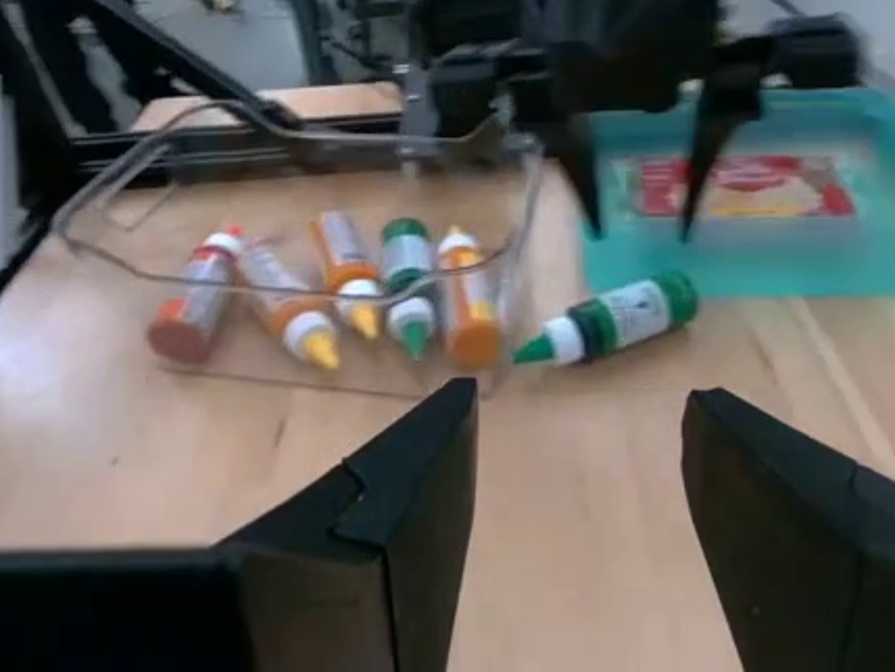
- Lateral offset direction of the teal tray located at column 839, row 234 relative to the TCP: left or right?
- Should be right.
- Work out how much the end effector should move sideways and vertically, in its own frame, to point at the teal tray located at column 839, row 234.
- It's 7.2 inches right and 2.2 inches down in the gripper's frame.
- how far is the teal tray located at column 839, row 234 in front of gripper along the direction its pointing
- About 12.0 inches along the axis.
